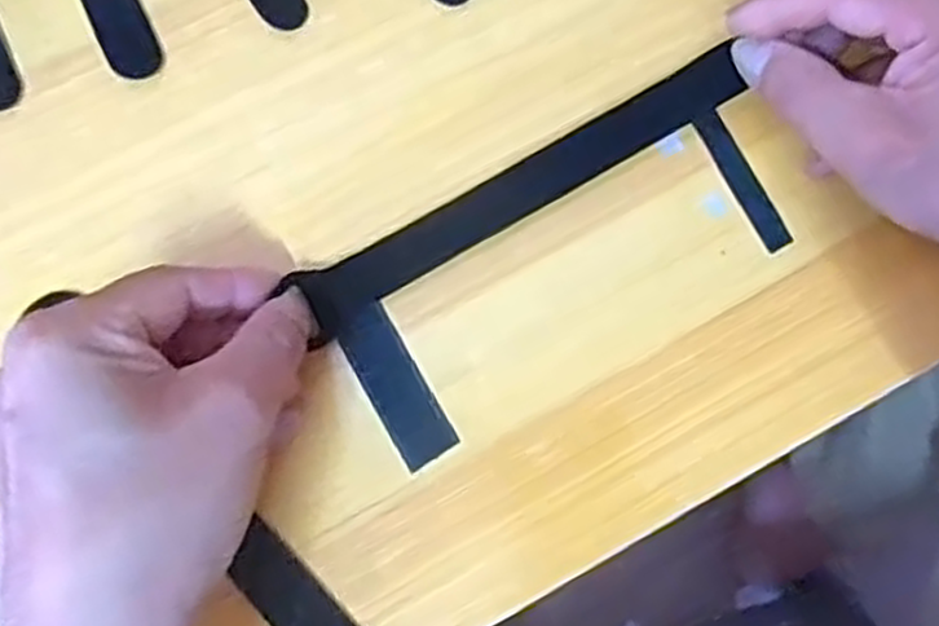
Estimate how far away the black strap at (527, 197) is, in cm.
35.6
